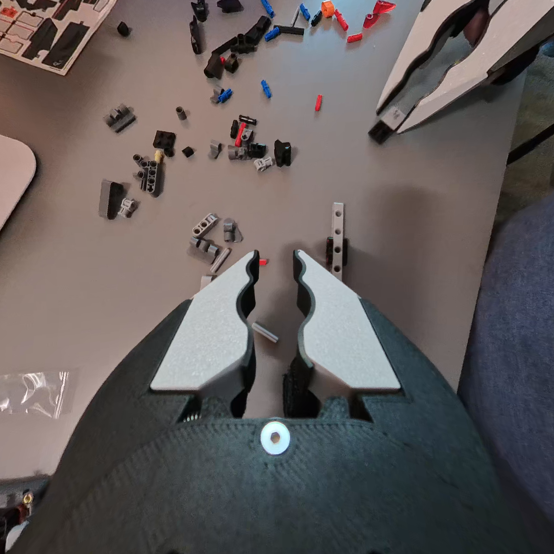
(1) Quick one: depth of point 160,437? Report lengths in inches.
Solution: 1.9in
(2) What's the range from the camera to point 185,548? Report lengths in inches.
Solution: 1.4in
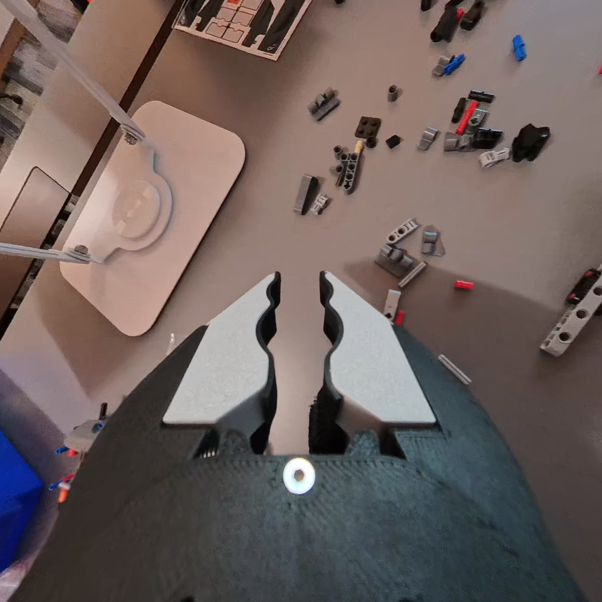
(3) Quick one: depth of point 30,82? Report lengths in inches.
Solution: 87.0in
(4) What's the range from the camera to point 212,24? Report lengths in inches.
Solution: 10.7in
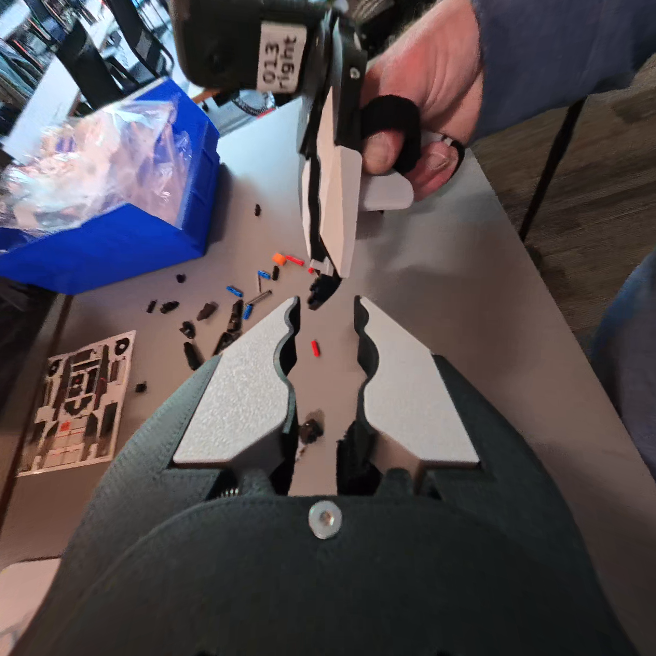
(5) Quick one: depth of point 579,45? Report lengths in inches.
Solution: 6.5in
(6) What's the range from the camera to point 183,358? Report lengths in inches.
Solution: 11.9in
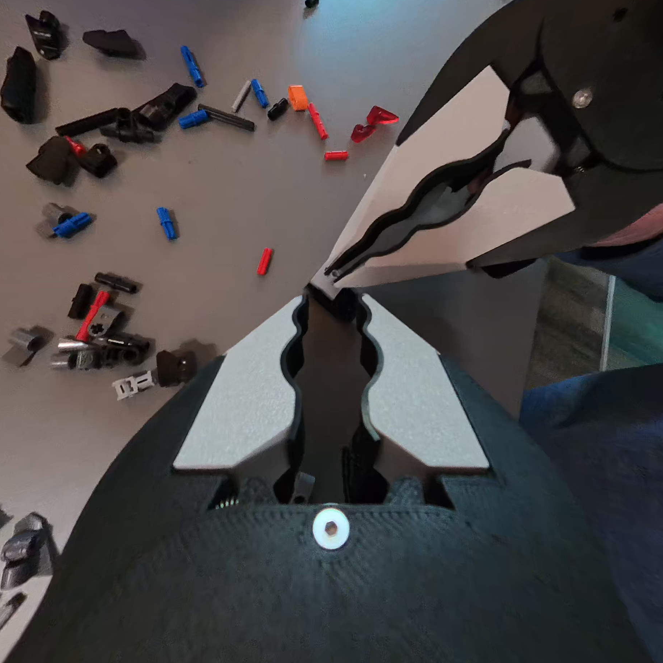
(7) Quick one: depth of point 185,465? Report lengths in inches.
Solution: 2.5in
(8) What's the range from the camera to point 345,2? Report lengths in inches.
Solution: 8.6in
